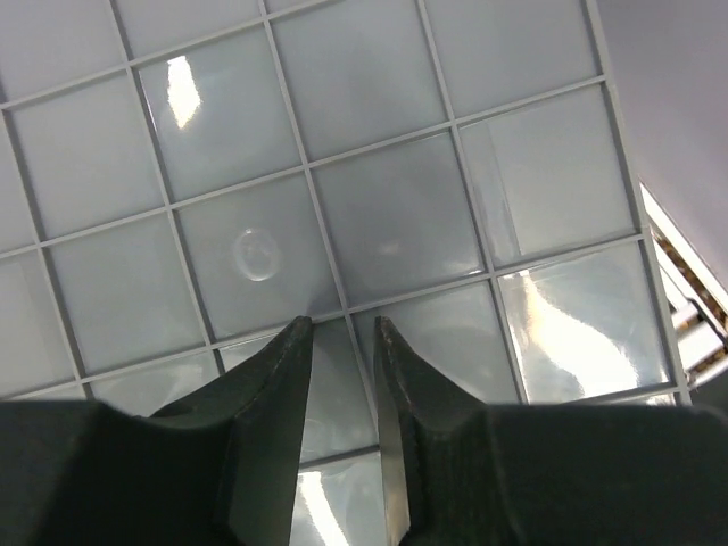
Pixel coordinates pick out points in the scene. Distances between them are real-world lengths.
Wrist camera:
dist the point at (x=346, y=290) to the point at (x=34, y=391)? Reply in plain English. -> About 12.3 cm.
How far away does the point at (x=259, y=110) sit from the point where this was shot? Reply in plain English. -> It's about 15.2 cm away.
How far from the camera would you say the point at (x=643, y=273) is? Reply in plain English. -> I'd say 14.9 cm.
